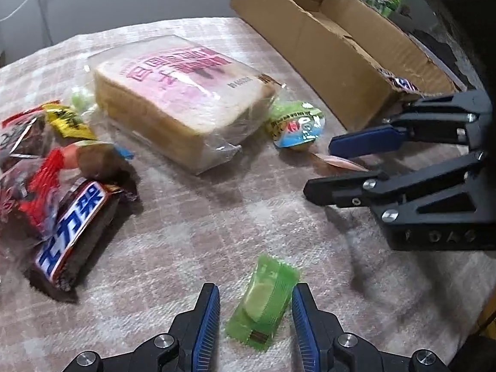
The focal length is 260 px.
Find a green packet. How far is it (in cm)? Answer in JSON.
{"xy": [254, 322], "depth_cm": 12.3}
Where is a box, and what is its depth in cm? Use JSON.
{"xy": [331, 36], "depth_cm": 16.5}
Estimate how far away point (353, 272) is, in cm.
15.2
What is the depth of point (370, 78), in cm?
15.9
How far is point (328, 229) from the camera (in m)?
0.159
